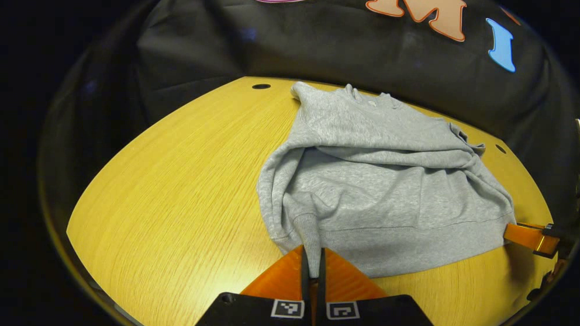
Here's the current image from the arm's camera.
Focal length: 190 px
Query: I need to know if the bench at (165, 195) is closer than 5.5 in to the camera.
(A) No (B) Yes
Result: A
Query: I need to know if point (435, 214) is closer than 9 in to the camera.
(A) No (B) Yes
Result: B
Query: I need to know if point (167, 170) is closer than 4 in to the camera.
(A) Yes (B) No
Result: B
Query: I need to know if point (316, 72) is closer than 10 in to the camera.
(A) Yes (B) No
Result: B
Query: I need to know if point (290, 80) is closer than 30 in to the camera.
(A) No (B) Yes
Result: B
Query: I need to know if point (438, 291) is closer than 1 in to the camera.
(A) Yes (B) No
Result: B
